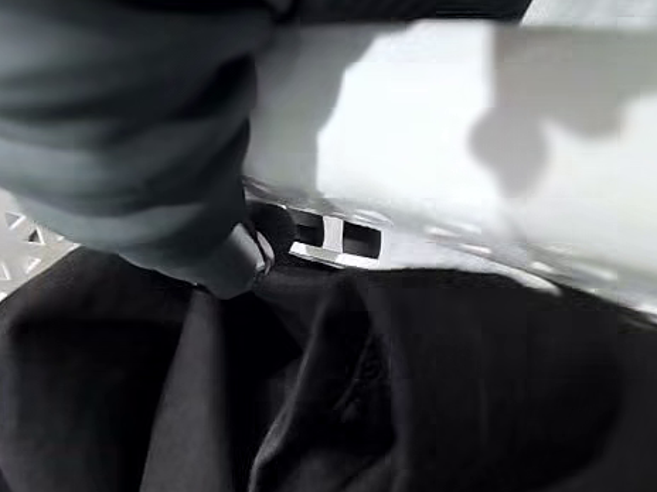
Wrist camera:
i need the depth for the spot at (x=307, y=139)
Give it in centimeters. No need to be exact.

About 8 cm.

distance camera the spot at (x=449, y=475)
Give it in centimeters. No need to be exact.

Depth: 8 cm.

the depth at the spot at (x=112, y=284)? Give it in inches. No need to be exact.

The camera is 4 in from the spot at (x=112, y=284).

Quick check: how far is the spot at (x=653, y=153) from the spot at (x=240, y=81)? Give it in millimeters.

Close to 52 mm.

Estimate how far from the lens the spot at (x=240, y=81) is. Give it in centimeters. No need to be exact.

Around 6 cm.

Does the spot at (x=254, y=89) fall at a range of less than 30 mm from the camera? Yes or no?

No.

